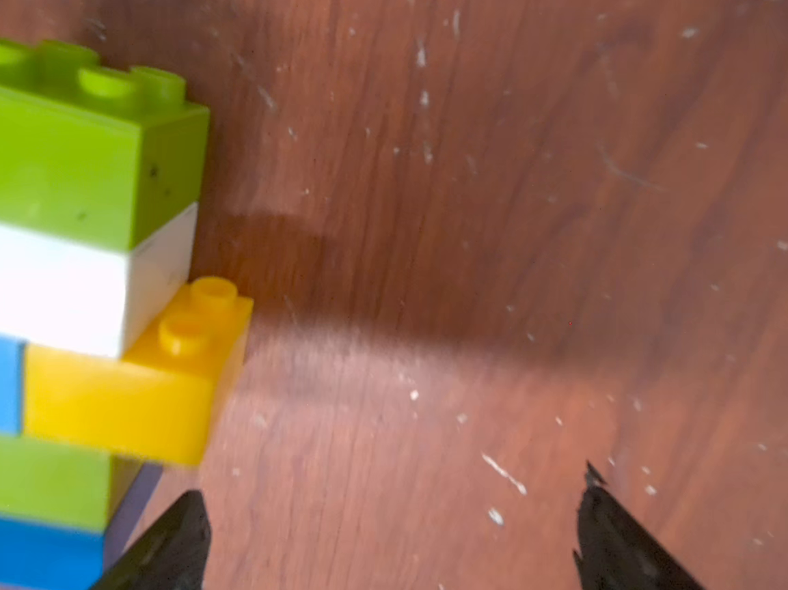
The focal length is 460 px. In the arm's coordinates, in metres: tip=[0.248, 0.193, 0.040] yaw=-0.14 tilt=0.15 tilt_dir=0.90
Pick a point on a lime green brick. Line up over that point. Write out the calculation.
Lime green brick: pixel (6, 475)
Where the gripper would land: (398, 421)
Error right in the image ≈ -0.076 m
Error up in the image ≈ 0.014 m, after correcting for the viewing angle (in raw pixels, the point is below the landing spot)
Image right, in the arm's axes = (cos(yaw), sin(yaw)) = (cos(-0.14), sin(-0.14)) = (0.990, -0.140)
Image up, in the arm's axes = (-sin(yaw), cos(yaw)) = (0.140, 0.990)
Move = error right × image right + error up × image up = -0.076 × (0.990, -0.140) + 0.014 × (0.140, 0.990) = (-0.073, 0.025) m
Target = tip + move = (0.248, 0.193) + (-0.073, 0.025) = (0.175, 0.218) m
Distance to move = √((-0.073)² + 0.025²) = 0.077 m
Lined up before the move (within 0.02 m)? 0.077 ≥ 0.02, so no
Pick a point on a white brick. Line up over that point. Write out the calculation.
White brick: pixel (38, 287)
Where the gripper would land: (398, 421)
Error right in the image ≈ -0.061 m
Error up in the image ≈ 0.050 m
Image right, in the arm's axes = (cos(yaw), sin(yaw)) = (cos(-0.14), sin(-0.14)) = (0.990, -0.140)
Image up, in the arm's axes = (-sin(yaw), cos(yaw)) = (0.140, 0.990)
Move = error right × image right + error up × image up = -0.061 × (0.990, -0.140) + 0.050 × (0.140, 0.990) = (-0.053, 0.058) m
Target = tip + move = (0.248, 0.193) + (-0.053, 0.058) = (0.195, 0.251) m
Distance to move = √((-0.053)² + 0.058²) = 0.079 m
Lined up before the move (within 0.02 m)? 0.079 ≥ 0.02, so no
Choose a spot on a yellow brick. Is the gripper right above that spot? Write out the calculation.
Yellow brick: pixel (139, 407)
Where the gripper would land: (398, 421)
Error right in the image ≈ -0.048 m
Error up in the image ≈ 0.029 m
Image right, in the arm's axes = (cos(yaw), sin(yaw)) = (cos(-0.14), sin(-0.14)) = (0.990, -0.140)
Image up, in the arm's axes = (-sin(yaw), cos(yaw)) = (0.140, 0.990)
Move = error right × image right + error up × image up = -0.048 × (0.990, -0.140) + 0.029 × (0.140, 0.990) = (-0.043, 0.035) m
Target = tip + move = (0.248, 0.193) + (-0.043, 0.035) = (0.205, 0.228) m
Distance to move = √((-0.043)² + 0.035²) = 0.055 m
Lined up (within 0.02 m)? 0.055 ≥ 0.02, so no
